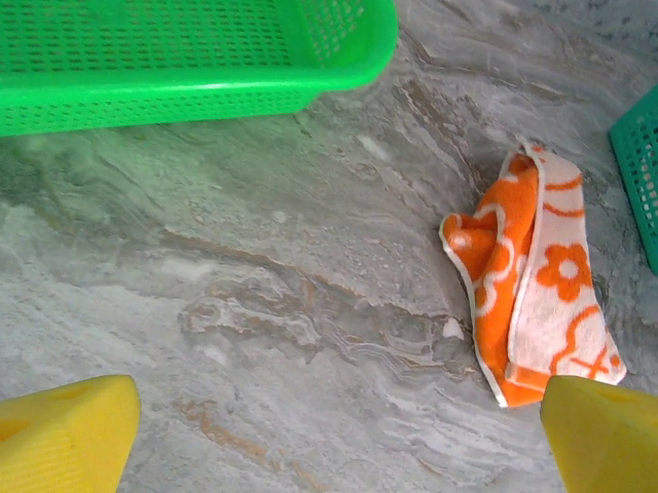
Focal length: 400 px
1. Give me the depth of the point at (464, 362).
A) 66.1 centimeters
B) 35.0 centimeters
B)
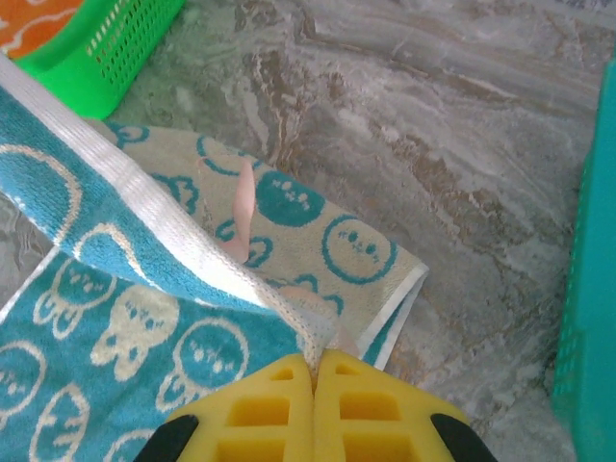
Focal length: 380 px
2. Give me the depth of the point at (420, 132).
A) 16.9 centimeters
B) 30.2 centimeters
B)
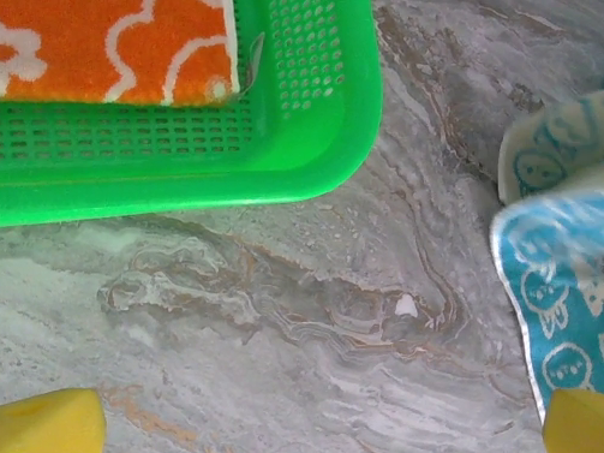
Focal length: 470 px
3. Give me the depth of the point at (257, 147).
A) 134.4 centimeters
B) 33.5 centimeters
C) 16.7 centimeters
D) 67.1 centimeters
B)
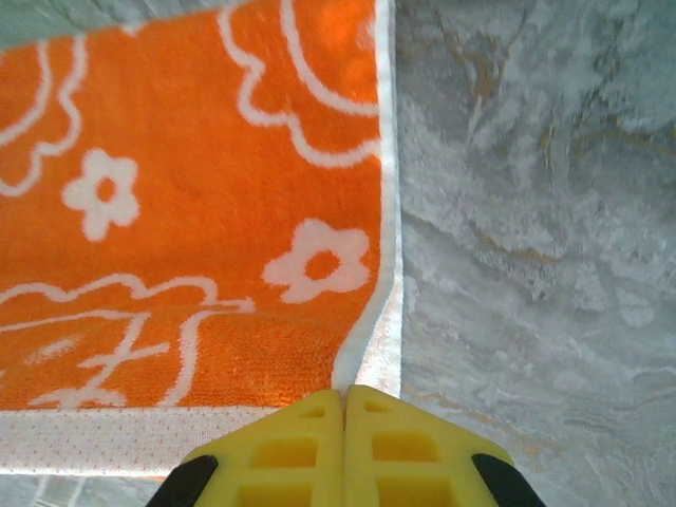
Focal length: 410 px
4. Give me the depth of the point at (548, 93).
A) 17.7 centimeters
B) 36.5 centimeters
A)
